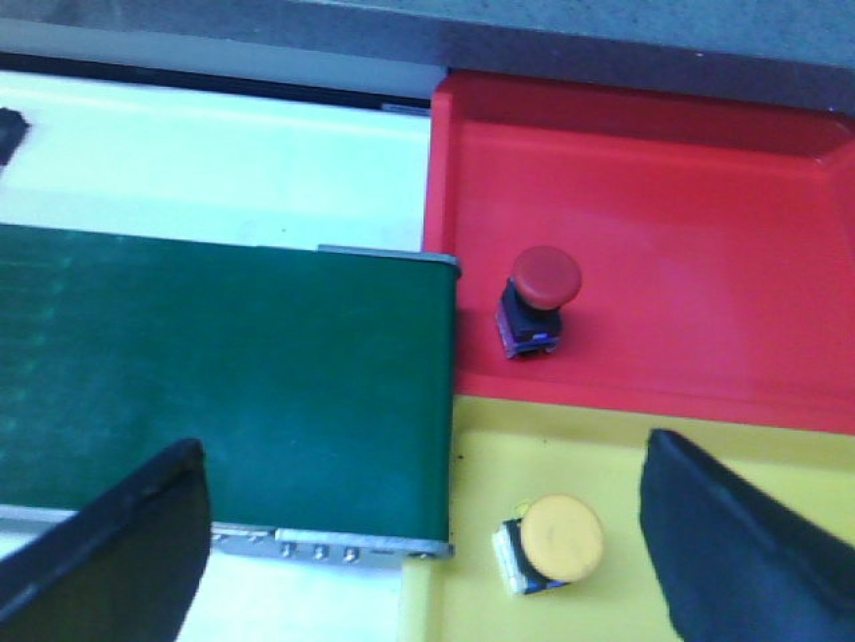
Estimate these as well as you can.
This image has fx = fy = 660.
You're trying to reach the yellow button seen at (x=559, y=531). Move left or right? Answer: right
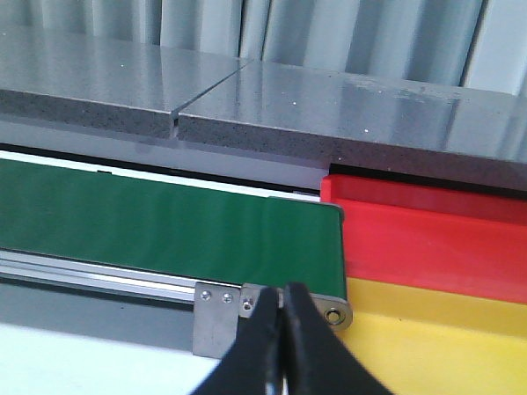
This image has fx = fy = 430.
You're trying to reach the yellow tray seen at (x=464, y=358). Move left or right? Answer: right
